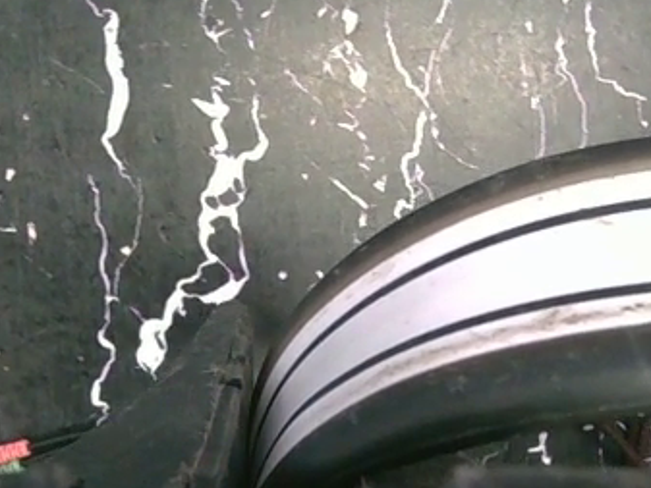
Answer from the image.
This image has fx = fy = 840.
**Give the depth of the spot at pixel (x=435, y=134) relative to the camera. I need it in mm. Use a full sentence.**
Seen from the camera, the spot at pixel (x=435, y=134) lies at a depth of 327 millimeters.

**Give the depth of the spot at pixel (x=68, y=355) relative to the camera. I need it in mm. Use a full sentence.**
Seen from the camera, the spot at pixel (x=68, y=355) lies at a depth of 324 millimeters.

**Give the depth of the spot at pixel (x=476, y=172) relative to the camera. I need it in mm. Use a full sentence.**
Seen from the camera, the spot at pixel (x=476, y=172) lies at a depth of 329 millimeters.

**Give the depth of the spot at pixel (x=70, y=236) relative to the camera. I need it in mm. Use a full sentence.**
Seen from the camera, the spot at pixel (x=70, y=236) lies at a depth of 321 millimeters.

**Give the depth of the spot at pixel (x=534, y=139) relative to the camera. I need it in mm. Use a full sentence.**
Seen from the camera, the spot at pixel (x=534, y=139) lies at a depth of 329 millimeters.

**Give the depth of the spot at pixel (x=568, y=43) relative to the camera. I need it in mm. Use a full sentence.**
Seen from the camera, the spot at pixel (x=568, y=43) lies at a depth of 327 millimeters.

